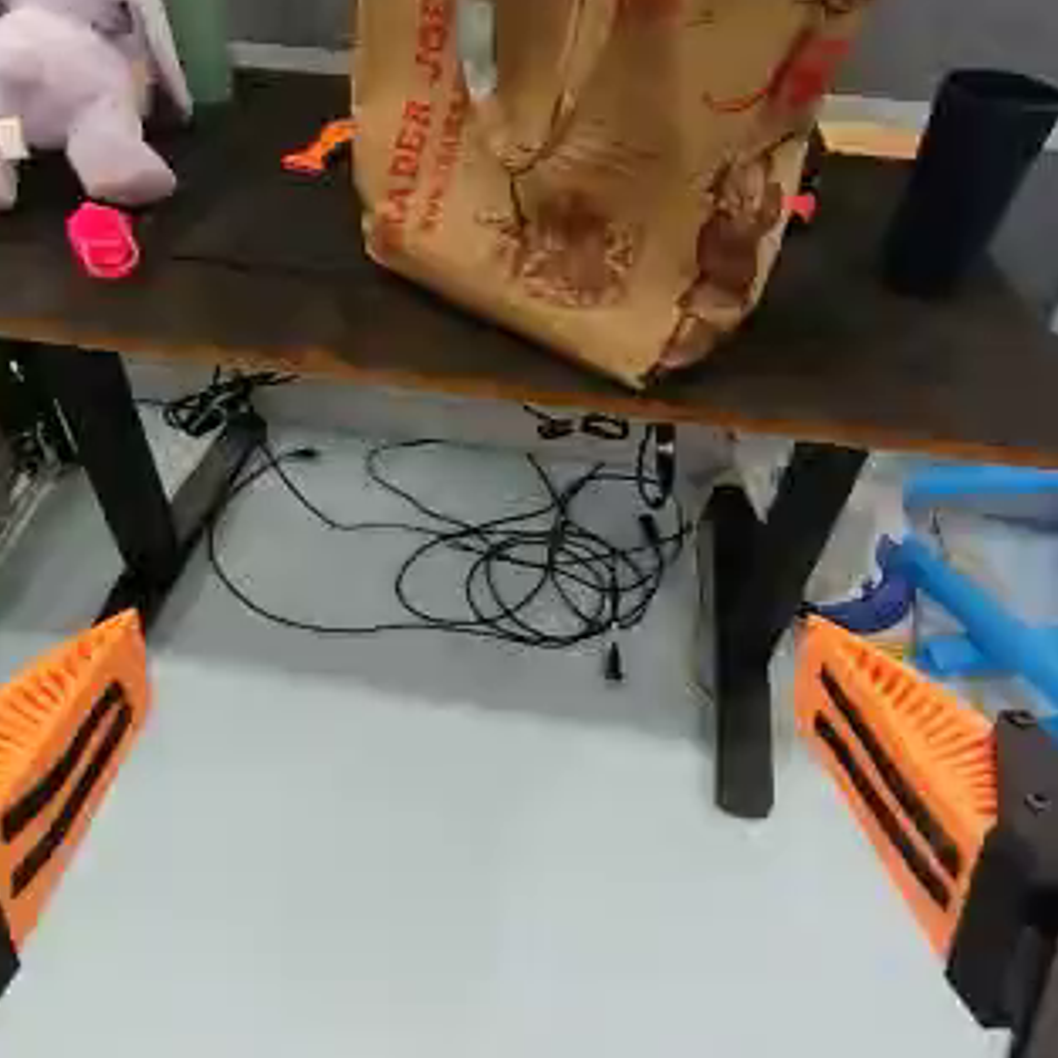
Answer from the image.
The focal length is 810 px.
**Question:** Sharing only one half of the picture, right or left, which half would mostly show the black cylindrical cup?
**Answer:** right

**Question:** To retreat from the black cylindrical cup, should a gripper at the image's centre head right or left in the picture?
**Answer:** left

